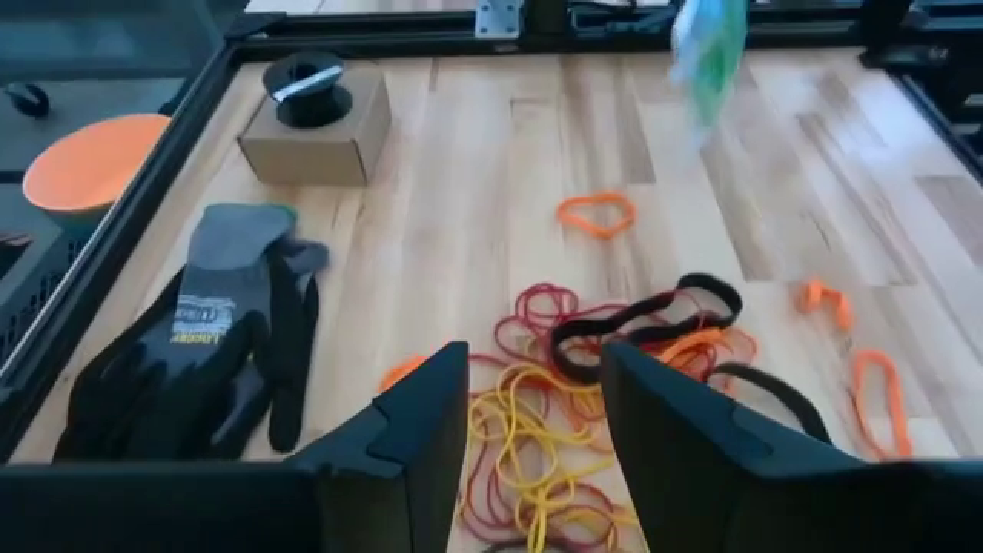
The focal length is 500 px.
To find the tape roll in a copy of this photo rotated 180 degrees, should you look on the right or left?
Answer:
right
Would shifting the gripper slightly leftward, as seen by the camera, bring it nearer to the tape roll?
Answer:
yes
Counting pixel columns from the left edge, does the small cardboard box at (329,154) come after the middle column?
Answer:
no
For the small cardboard box at (329,154) to come late in a sideways sweep across the picture, which side should the sweep start on, right or left?
Answer:
right
